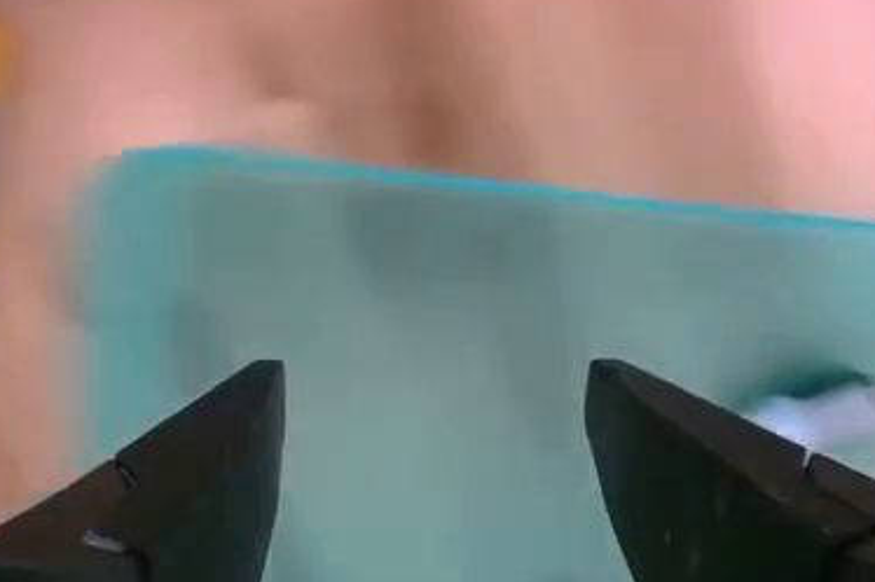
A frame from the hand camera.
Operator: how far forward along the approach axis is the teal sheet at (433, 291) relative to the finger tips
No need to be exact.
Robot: The teal sheet at (433, 291): 12 centimetres.
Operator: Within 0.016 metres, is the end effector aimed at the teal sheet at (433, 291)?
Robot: No
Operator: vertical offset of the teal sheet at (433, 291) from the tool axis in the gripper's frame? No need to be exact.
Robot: It's 3 centimetres down.
